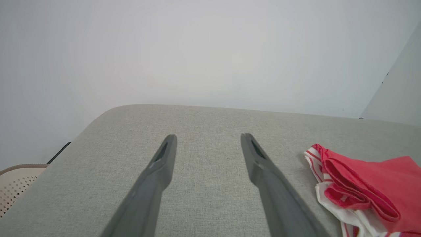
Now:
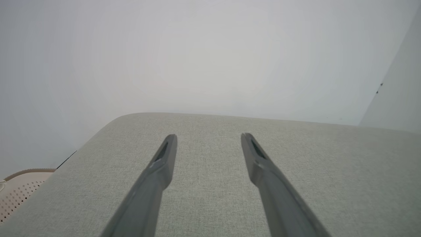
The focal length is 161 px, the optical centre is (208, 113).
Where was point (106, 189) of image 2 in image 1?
[93, 200]
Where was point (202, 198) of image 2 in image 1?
[198, 209]
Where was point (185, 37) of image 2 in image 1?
[178, 21]
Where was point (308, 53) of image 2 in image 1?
[312, 40]
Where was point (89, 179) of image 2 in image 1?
[75, 187]
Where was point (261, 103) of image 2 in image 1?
[261, 93]
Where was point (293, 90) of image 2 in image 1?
[295, 79]
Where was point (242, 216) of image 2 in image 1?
[242, 229]
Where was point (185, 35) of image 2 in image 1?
[179, 19]
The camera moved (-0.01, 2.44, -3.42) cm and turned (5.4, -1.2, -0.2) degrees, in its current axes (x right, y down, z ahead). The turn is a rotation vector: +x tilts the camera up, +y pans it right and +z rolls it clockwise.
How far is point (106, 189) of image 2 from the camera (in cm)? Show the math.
In image 1: (93, 200)
Lens distortion: small
With the camera's turn undone = (93, 200) rotated by (-5.4, 1.2, 0.2) degrees = (91, 219)
Disparity in y = 219 - 189 = 30 px
Pixels from centre = 219 - 113 = 106 px
Depth = (focal length * move down - pixels from centre * move ahead) / disparity = (161 * 2.44 - 106 * (-3.42)) / 30 = (392.84 - (-362.52)) / 30 = 755.36 / 30 = 25.2 cm
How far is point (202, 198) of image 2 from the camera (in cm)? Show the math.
In image 1: (198, 209)
Lens distortion: small
With the camera's turn undone = (198, 209) rotated by (-5.4, 1.2, 0.2) degrees = (200, 231)
Disparity in y = 231 - 198 = 33 px
Pixels from centre = 231 - 113 = 118 px
Depth = (focal length * move down - pixels from centre * move ahead) / disparity = (161 * 2.44 - 118 * (-3.42)) / 33 = (392.84 - (-403.56)) / 33 = 796.4 / 33 = 24.1 cm
